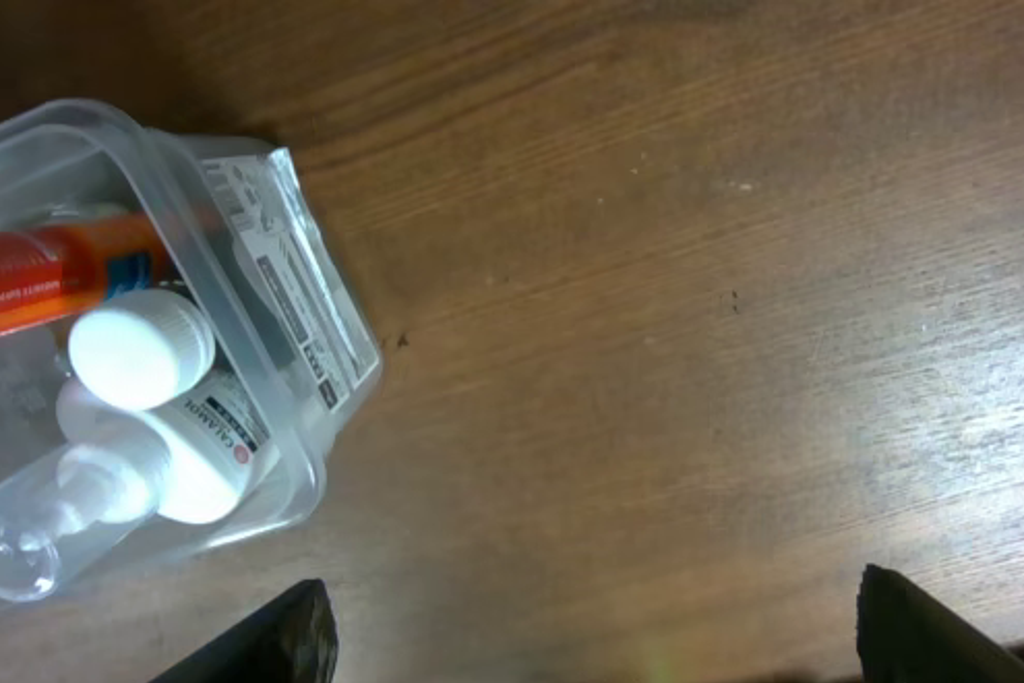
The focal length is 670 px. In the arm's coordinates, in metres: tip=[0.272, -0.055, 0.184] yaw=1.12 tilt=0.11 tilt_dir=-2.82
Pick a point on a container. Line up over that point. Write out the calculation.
Container: pixel (305, 311)
Going straight down, the gripper lands at: (608, 293)
Error right in the image ≈ -0.105 m
Error up in the image ≈ 0.004 m
Image right, in the arm's axes = (cos(yaw), sin(yaw)) = (cos(1.12), sin(1.12)) = (0.436, 0.900)
Image up, in the arm's axes = (-sin(yaw), cos(yaw)) = (-0.900, 0.436)
Move = error right × image right + error up × image up = -0.105 × (0.436, 0.900) + 0.004 × (-0.900, 0.436) = (-0.049, -0.093) m
New position = tip + move = (0.272, -0.055) + (-0.049, -0.093) = (0.223, -0.148) m
Distance to move = √((-0.049)² + (-0.093)²) = 0.105 m
Lined up before the move (within 0.02 m)? 0.105 ≥ 0.02, so no
